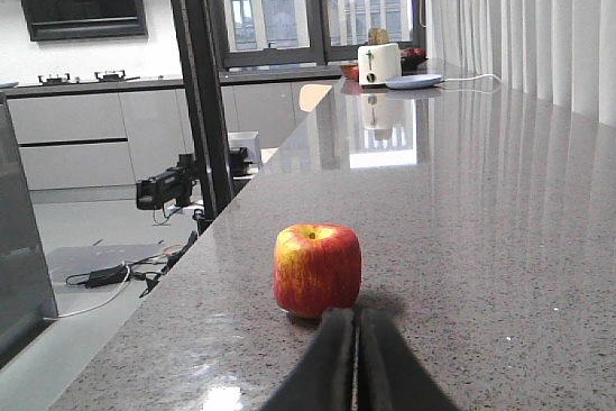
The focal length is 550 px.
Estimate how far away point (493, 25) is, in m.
2.101
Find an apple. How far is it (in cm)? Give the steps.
Location: (318, 256)
Edge pixels: (317, 224), (317, 318)
Size in pixels = 318 - 224 = 94 px
Real size ≈ 7.3 cm
Distance from the camera = focal length · real size / size in pixels = 550 · 7.3 / 94 = 42.7 cm
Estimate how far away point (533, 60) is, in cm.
167.1
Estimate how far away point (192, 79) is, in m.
2.063
